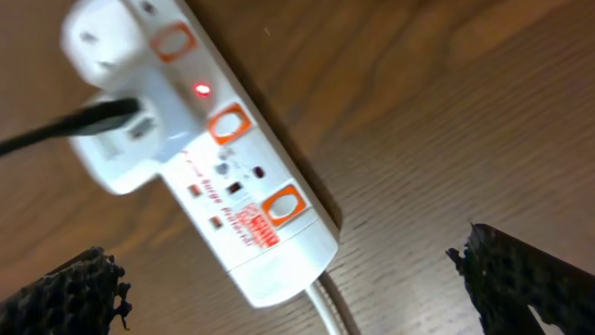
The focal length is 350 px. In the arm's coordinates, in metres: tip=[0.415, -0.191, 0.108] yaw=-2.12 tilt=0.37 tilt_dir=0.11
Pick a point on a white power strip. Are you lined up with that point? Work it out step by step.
White power strip: pixel (183, 88)
Going straight down, the gripper lands at: (322, 170)
Gap right in the image ≈ -0.065 m
Gap up in the image ≈ 0.047 m
Image right, in the arm's axes = (cos(yaw), sin(yaw)) = (cos(-2.12), sin(-2.12)) = (-0.522, -0.853)
Image up, in the arm's axes = (-sin(yaw), cos(yaw)) = (0.853, -0.522)
Move = gap right × image right + gap up × image up = -0.065 × (-0.522, -0.853) + 0.047 × (0.853, -0.522) = (0.074, 0.031) m
Goal = tip + move = (0.415, -0.191) + (0.074, 0.031) = (0.489, -0.160) m
Distance to move = √(0.074² + 0.031²) = 0.080 m
Lined up (within 0.02 m)? 0.080 ≥ 0.02, so no
